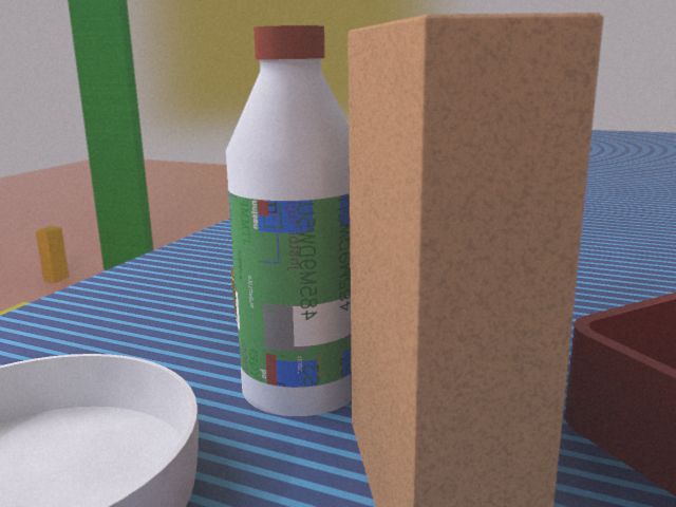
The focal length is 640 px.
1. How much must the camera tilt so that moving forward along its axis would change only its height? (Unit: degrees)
Around 72°
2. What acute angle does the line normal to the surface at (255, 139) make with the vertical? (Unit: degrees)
Around 63°
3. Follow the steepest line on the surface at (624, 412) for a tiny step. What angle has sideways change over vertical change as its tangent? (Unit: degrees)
Around 0°
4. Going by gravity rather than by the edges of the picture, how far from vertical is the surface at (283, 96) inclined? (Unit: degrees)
Around 27°
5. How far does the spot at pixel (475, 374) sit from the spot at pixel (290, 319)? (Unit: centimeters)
Around 13cm
